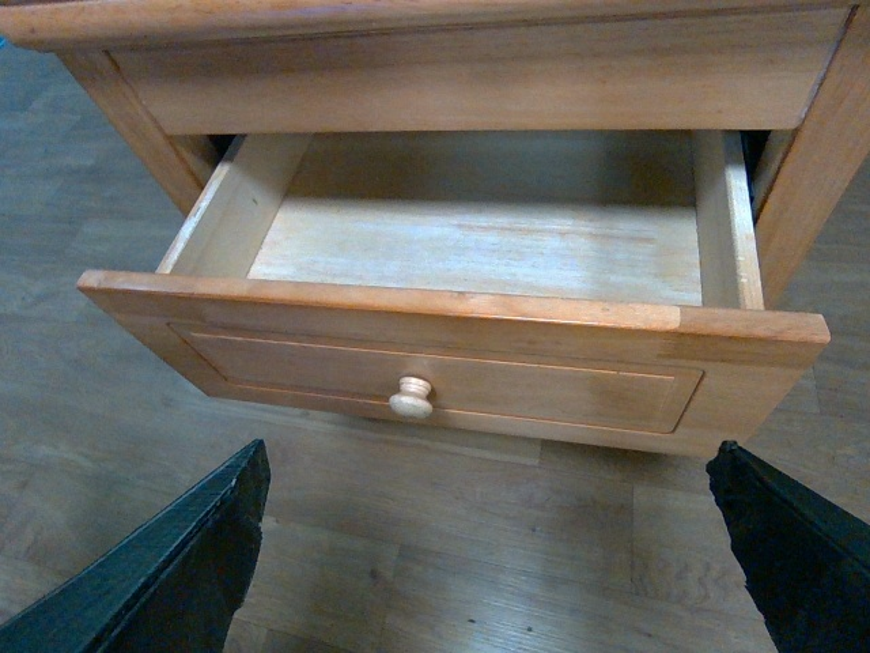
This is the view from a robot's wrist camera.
Relative to the gripper, is the small round knob on the left? Yes or no?

Yes.

Guess how far the small round knob is from the lens.

0.297 meters.

How far is it from the fingertips to the wide wooden drawer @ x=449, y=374?

0.194 meters.

